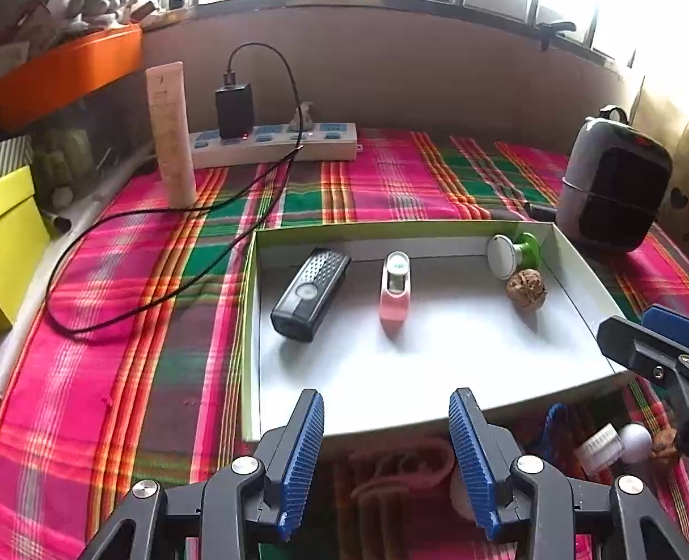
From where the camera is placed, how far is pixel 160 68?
0.237 meters

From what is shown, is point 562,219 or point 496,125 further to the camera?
point 496,125

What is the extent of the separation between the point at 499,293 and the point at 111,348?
0.931 feet

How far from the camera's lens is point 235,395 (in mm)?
181

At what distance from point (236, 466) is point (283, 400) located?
0.345 feet

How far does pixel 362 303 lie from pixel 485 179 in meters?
0.266

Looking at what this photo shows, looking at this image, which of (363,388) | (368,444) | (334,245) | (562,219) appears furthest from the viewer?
(562,219)

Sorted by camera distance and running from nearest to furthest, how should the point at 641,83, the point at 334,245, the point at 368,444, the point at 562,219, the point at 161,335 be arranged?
the point at 368,444 → the point at 161,335 → the point at 334,245 → the point at 562,219 → the point at 641,83

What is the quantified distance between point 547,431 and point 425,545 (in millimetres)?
81

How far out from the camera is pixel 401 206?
319 millimetres

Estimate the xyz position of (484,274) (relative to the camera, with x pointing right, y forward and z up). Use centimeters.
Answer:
(10.7, 25.5, 0.5)

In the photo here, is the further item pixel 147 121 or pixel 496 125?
pixel 496 125

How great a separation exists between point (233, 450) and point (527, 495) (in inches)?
5.65

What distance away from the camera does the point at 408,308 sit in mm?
228

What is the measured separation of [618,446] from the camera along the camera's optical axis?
0.126 metres

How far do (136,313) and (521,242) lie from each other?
0.292 m

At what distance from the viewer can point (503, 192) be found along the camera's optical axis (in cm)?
36.8

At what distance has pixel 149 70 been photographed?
24.2cm

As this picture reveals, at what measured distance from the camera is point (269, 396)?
0.588 feet

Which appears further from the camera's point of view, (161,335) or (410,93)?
(410,93)

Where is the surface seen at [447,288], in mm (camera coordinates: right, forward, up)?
(73, 242, -6)

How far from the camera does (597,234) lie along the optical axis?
276 mm

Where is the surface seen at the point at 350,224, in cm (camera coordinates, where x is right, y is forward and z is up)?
(0.4, 23.9, 3.8)
